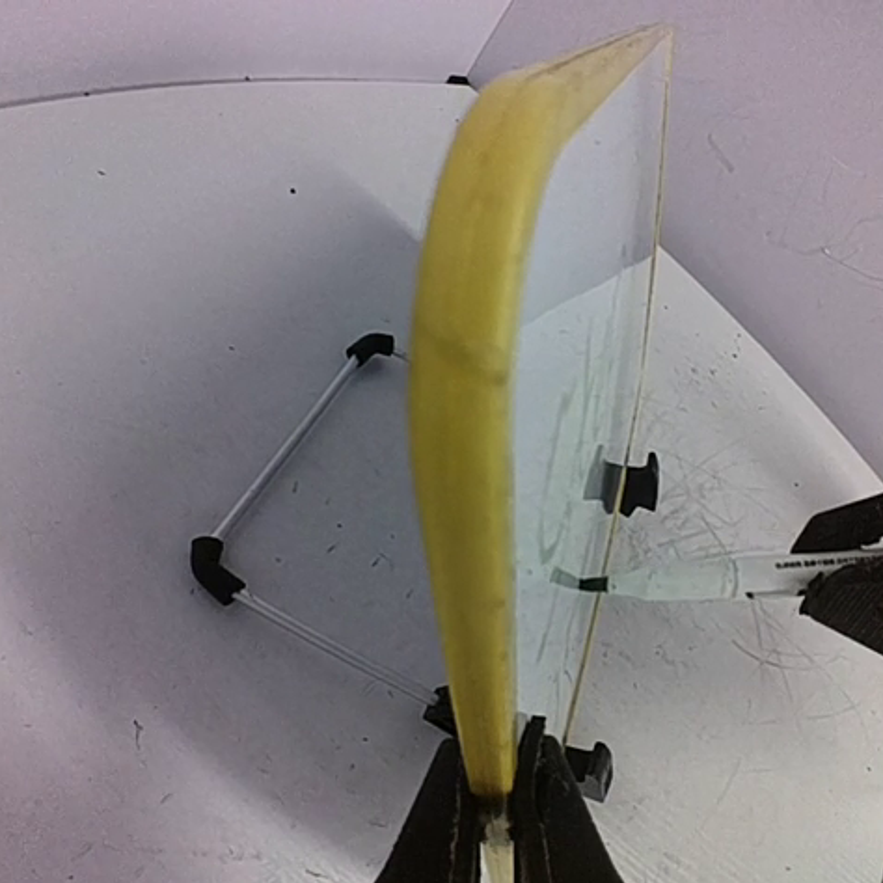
You point straight at the marker at (x=762, y=574) after moving 0.057 metres to the right and 0.003 metres up.
The distance from the camera to the marker at (x=762, y=574) is 0.130 metres.
